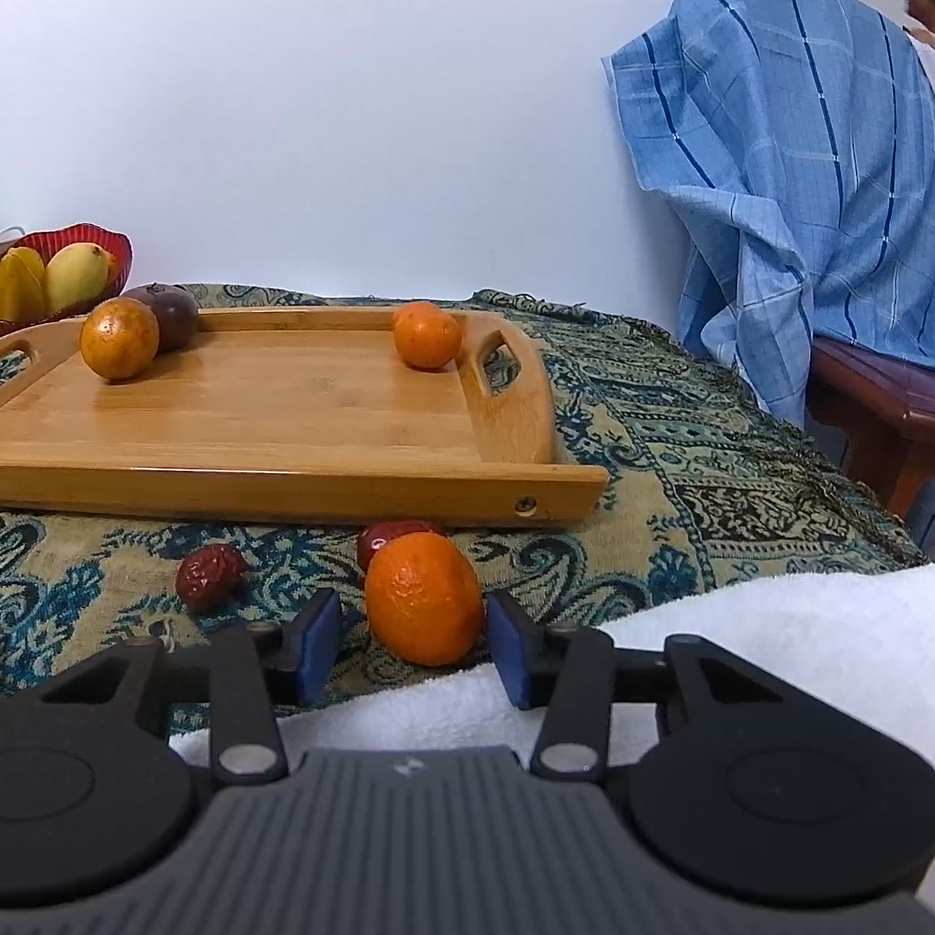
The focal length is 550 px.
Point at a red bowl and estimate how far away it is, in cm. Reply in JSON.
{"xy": [58, 236], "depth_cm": 59.2}
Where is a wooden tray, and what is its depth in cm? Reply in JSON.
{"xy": [288, 412], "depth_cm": 28.1}
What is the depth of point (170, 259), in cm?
72.3
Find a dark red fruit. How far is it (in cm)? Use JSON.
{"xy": [210, 573], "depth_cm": 17.2}
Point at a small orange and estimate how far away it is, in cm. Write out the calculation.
Location: (423, 599)
Endpoints: (416, 532), (431, 665)
Size in pixels = √((431 - 416)² + (665 - 532)²) = 134 px
Real size ≈ 3.8 cm
Depth = focal length × real size / size in pixels = 550 × 3.8 / 134 = 15.6 cm
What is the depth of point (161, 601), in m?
0.177
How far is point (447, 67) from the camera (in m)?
0.602
